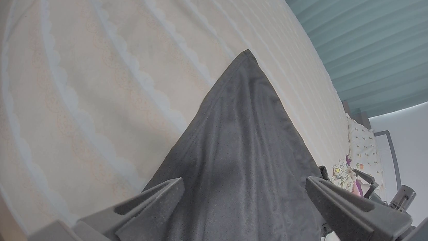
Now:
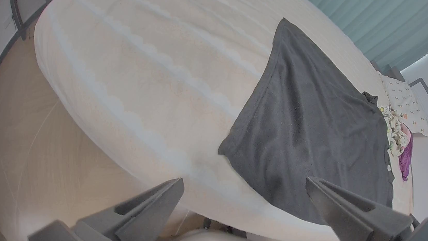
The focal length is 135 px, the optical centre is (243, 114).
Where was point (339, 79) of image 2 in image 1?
[294, 150]
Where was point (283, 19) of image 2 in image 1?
[249, 51]
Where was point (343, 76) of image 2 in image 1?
[301, 142]
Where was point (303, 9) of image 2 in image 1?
[288, 35]
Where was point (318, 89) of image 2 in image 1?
[249, 185]
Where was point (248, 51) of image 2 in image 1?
[135, 134]
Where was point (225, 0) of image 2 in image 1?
[162, 8]
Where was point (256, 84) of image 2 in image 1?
hidden
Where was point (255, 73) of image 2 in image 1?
[133, 181]
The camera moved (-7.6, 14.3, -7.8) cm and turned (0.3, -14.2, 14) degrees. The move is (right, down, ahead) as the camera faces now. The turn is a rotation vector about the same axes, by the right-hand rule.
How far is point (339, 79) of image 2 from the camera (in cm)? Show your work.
Same point in image 1: (294, 150)
Lens distortion: too large to triangulate
Estimated depth ≈ 32.5 cm
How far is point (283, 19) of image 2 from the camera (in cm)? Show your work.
Same point in image 1: (249, 51)
Lens distortion: too large to triangulate
Estimated depth ≈ 32.9 cm
